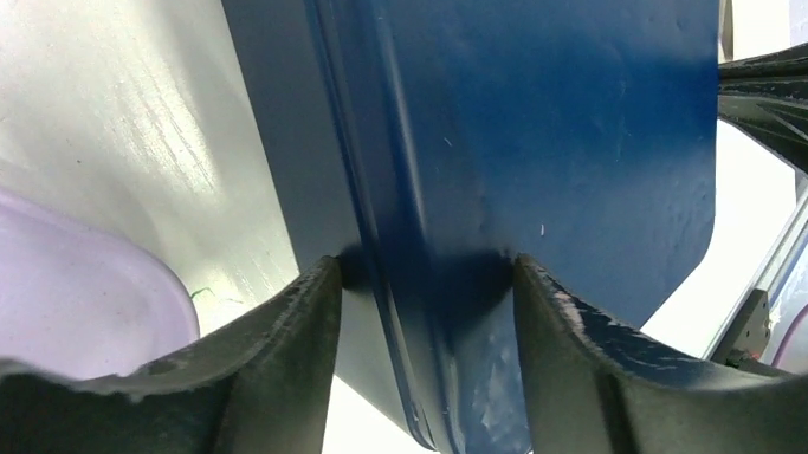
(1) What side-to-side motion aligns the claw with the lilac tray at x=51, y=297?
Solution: left by 9.5 cm
